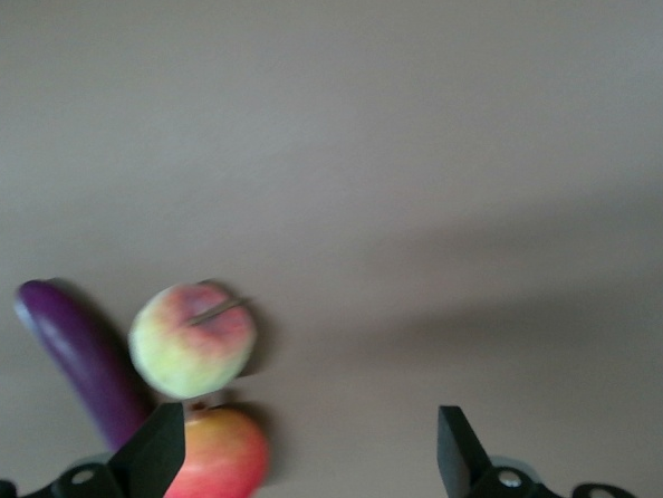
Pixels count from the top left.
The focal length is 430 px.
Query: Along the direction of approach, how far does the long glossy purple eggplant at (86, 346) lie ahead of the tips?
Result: 6.6 in
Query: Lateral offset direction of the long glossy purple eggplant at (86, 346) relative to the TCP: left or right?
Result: left
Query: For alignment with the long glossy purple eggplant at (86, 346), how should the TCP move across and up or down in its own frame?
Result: left: 7.4 in; down: 1.1 in
